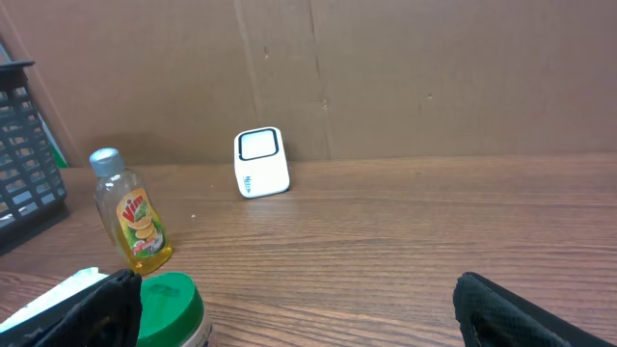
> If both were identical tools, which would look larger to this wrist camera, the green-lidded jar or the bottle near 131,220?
the green-lidded jar
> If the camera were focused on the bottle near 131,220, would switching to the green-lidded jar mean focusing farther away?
no
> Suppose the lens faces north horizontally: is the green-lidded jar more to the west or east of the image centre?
west
